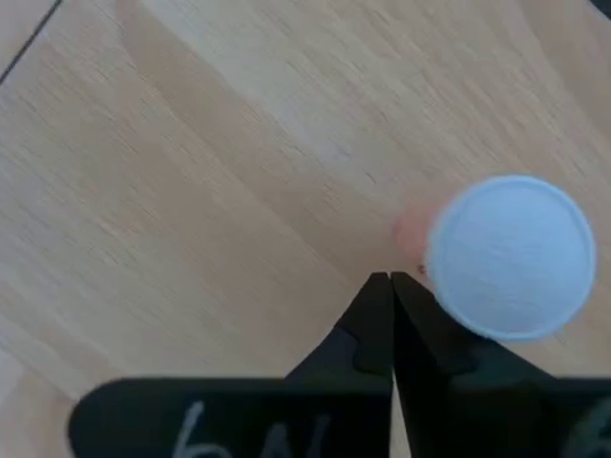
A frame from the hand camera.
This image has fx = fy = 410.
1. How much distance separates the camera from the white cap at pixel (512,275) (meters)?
0.065 meters
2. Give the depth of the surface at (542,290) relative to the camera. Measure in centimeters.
6.4 centimeters
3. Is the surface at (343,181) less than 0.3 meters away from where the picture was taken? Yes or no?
yes
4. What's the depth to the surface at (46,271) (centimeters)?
13.5 centimeters
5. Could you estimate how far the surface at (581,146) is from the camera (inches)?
4.5 inches
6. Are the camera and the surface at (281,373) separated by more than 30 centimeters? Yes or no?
no
